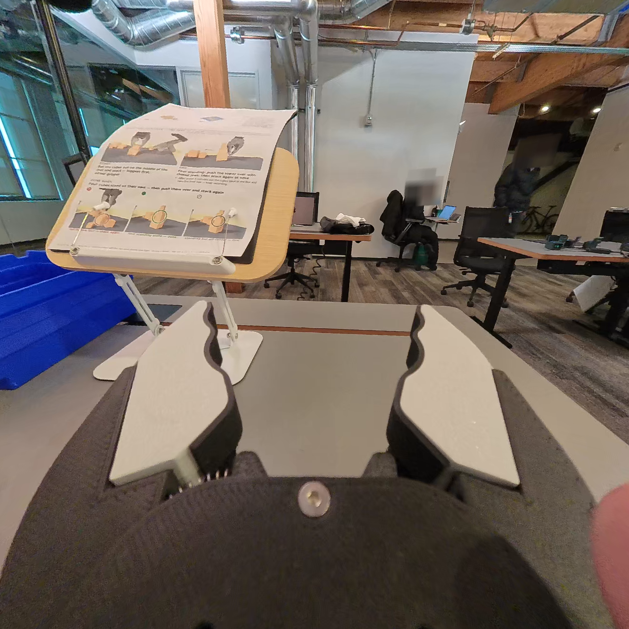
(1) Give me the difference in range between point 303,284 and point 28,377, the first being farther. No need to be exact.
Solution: Approx. 2.9 m
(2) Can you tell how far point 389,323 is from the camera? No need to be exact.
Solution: Approx. 0.6 m
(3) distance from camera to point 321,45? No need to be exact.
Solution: Approx. 3.5 m
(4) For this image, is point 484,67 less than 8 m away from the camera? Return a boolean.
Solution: True
